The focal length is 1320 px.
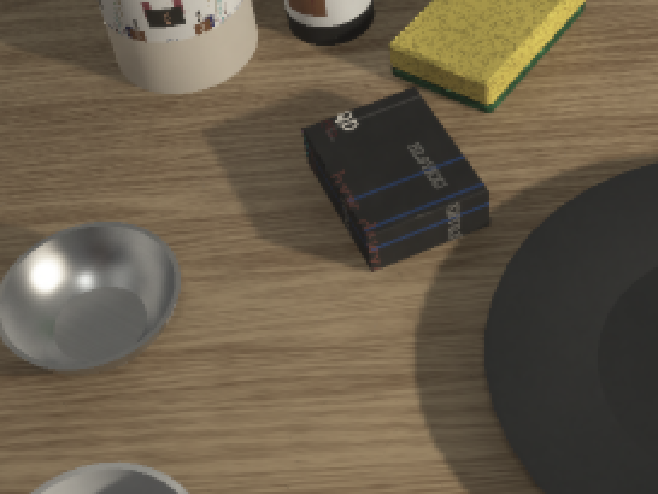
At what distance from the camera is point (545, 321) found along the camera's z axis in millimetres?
628

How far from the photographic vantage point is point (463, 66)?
0.73 m

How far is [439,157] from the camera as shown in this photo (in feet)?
2.25

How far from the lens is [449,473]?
594mm

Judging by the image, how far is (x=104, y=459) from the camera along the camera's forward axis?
62.1 cm

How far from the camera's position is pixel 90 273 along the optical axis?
0.69m

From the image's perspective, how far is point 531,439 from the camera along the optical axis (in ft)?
1.91

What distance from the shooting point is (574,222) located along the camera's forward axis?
0.66m
